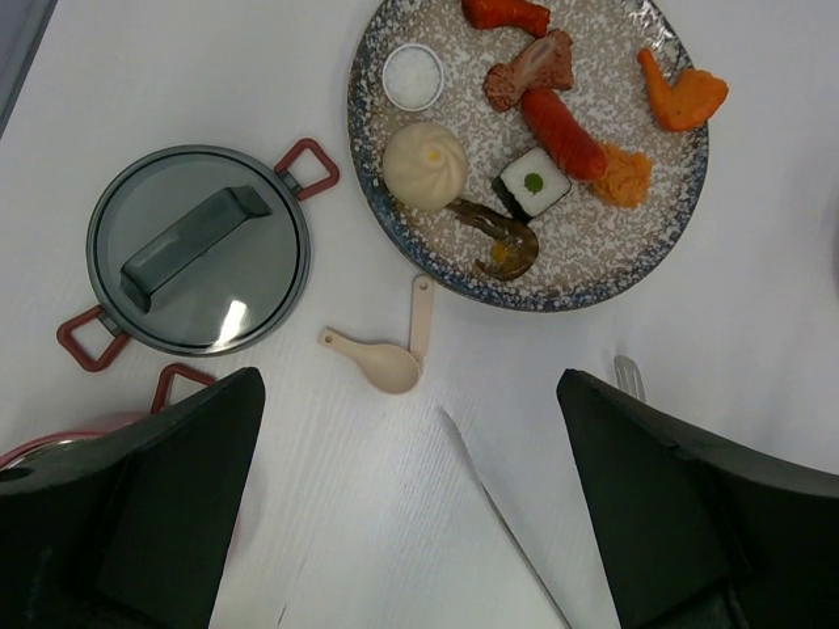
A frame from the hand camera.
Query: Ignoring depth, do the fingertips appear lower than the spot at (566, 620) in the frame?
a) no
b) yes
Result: a
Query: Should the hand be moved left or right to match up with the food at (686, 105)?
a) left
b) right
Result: b
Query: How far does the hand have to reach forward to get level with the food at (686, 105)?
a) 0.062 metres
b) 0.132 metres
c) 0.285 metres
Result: c
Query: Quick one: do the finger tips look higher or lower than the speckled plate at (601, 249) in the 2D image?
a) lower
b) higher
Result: a
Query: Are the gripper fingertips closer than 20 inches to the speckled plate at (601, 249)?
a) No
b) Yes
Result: b
